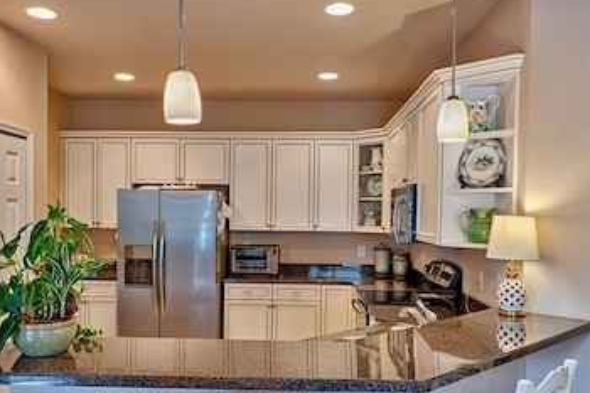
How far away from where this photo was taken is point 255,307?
185 inches

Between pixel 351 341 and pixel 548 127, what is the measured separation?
1340 mm

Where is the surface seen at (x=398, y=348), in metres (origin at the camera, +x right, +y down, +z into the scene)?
(0.35, 0.52, 1.81)

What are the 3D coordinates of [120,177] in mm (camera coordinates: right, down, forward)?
(-1644, -171, 5023)

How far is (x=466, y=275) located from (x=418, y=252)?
1.23 m

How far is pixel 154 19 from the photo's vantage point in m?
3.11

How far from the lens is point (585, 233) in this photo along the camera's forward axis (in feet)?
7.56

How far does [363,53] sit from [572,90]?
1.65 meters

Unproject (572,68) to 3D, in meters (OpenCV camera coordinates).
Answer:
(1.20, -0.55, 2.37)

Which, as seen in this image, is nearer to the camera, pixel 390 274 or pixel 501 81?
pixel 501 81

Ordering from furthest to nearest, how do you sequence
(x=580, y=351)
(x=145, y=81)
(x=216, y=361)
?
(x=145, y=81) → (x=580, y=351) → (x=216, y=361)

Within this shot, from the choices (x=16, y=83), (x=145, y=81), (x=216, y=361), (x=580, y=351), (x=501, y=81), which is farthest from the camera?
(x=145, y=81)

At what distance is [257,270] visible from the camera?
16.8 ft

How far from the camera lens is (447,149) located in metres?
2.89

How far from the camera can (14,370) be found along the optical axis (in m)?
1.46

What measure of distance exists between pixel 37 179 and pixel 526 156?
3.06 meters

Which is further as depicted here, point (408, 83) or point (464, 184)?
point (408, 83)

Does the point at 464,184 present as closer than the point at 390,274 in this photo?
Yes

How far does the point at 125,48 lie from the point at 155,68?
0.52 metres

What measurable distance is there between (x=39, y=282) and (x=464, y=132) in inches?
62.8

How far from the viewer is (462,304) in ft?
11.3

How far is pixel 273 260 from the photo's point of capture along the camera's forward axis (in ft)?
16.8

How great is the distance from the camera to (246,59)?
394cm
